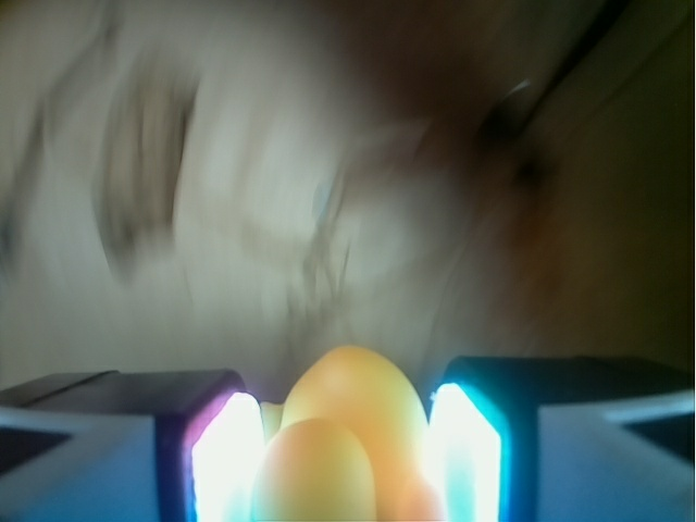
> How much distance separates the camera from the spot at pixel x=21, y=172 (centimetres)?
11.8
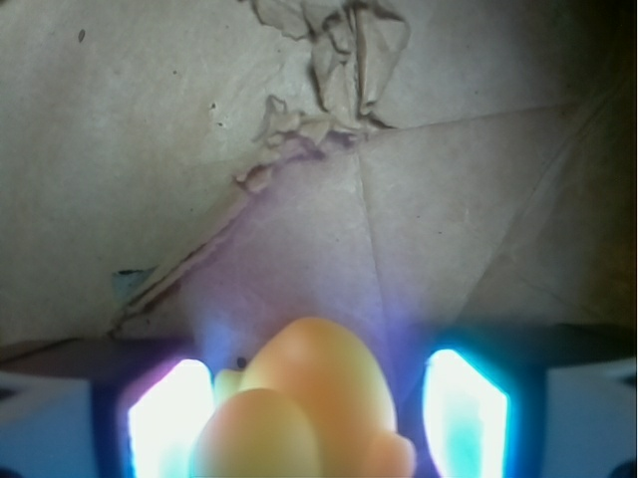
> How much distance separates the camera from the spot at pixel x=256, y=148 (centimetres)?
6.1
